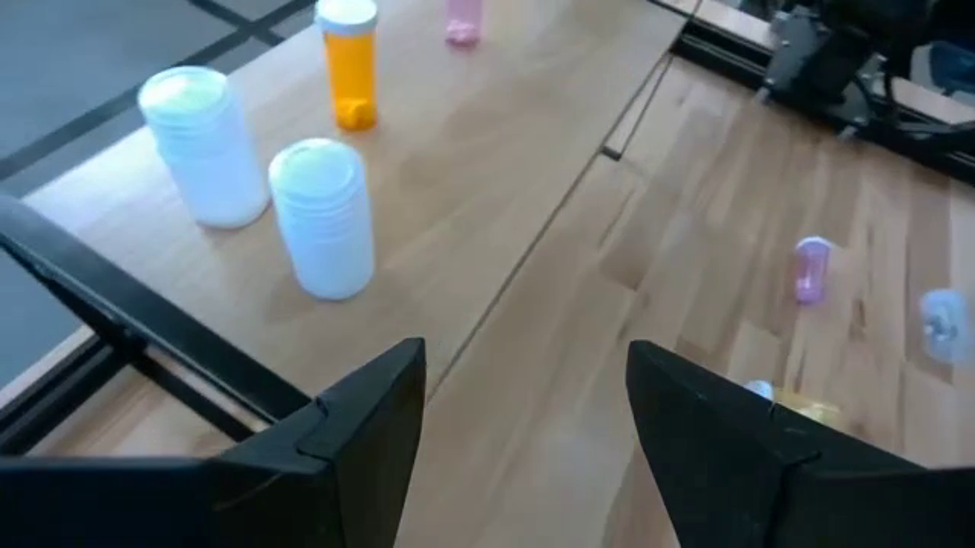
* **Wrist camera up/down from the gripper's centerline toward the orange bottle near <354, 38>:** Up.
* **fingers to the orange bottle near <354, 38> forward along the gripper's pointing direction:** 14.6 cm.
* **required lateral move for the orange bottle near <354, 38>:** Left.
